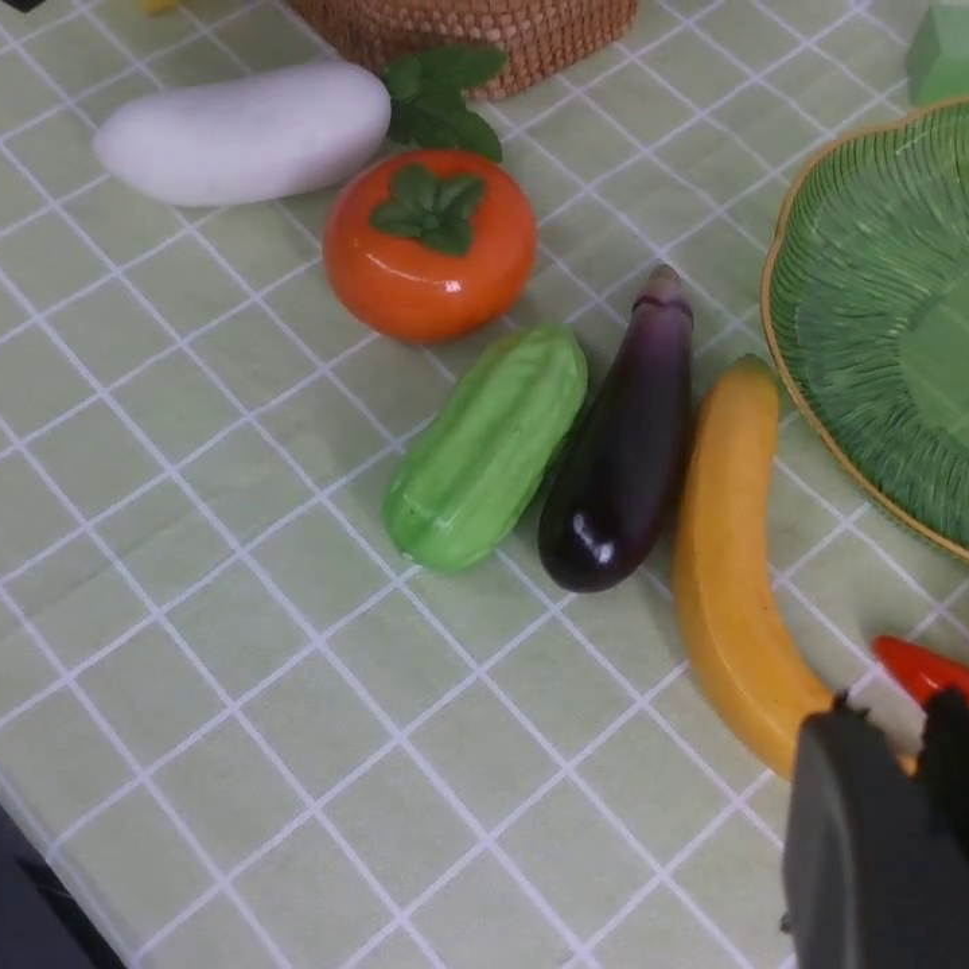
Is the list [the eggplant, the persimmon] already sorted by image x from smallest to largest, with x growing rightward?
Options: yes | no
no
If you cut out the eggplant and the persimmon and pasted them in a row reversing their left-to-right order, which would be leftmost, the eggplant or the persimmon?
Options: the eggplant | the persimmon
the eggplant
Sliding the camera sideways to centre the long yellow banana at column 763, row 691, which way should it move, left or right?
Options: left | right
right
